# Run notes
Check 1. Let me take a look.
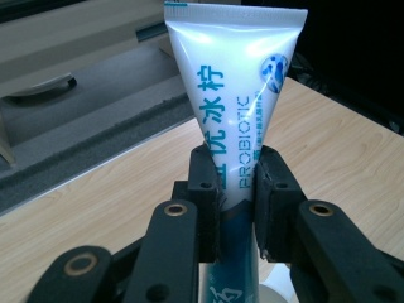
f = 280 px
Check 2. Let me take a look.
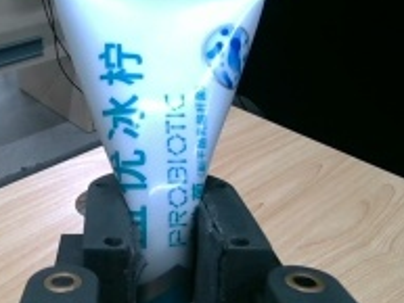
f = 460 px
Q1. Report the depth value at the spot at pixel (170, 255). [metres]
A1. 0.09m or so.

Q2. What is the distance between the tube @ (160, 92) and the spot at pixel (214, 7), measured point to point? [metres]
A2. Somewhere around 0.02m.

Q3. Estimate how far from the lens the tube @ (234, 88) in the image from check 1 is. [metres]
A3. The tube @ (234, 88) in the image from check 1 sits about 0.09m away.

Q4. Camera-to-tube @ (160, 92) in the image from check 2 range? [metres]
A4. About 0.09m.

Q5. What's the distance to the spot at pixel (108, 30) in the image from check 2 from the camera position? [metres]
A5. It's about 0.08m away.

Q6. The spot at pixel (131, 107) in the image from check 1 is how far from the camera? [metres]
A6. It's about 1.63m away.

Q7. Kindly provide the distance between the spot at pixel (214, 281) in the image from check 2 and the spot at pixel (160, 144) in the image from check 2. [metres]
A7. 0.03m

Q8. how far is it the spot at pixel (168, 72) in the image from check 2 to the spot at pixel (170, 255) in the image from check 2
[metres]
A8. They're about 0.04m apart.

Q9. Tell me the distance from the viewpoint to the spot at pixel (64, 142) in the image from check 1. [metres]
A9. About 1.47m from the camera.

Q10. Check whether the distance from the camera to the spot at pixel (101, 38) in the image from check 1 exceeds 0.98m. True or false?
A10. True

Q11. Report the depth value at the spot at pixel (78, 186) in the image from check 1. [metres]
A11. 0.44m from the camera.

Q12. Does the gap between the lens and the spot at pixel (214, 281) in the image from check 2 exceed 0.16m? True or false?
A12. False

